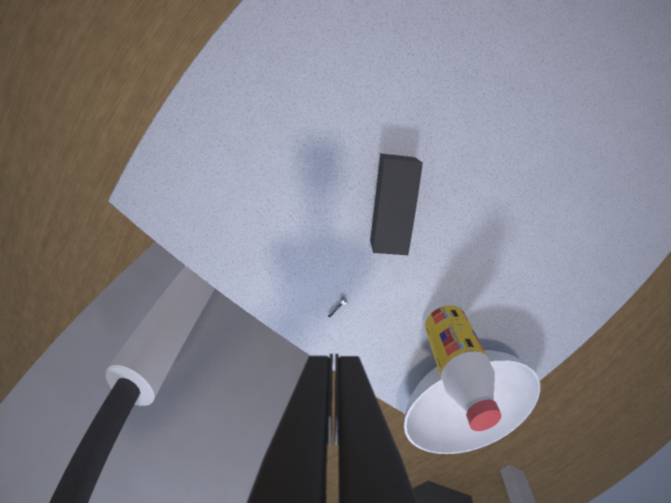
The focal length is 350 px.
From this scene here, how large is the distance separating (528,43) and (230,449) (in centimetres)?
81.5

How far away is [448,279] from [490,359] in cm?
10.7

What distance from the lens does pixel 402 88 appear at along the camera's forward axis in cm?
30.6

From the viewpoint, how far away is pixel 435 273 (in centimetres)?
38.8

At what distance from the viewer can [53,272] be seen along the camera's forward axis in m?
1.323

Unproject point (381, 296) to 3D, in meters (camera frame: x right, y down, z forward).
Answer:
(0.053, 0.052, 0.400)

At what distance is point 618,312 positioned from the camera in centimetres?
141.0

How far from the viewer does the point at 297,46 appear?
0.290 meters

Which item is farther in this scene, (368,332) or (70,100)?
(70,100)

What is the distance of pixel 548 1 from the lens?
0.256 metres

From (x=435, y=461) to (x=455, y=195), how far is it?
2.111 meters

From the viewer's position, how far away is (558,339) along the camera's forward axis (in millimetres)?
434

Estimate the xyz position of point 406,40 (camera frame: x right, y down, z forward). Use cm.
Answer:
(6.8, -20.1, 28.6)

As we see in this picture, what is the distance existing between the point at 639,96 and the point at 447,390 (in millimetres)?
426

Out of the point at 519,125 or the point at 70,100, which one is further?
the point at 70,100

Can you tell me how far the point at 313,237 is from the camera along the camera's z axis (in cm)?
37.0

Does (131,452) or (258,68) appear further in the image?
(131,452)
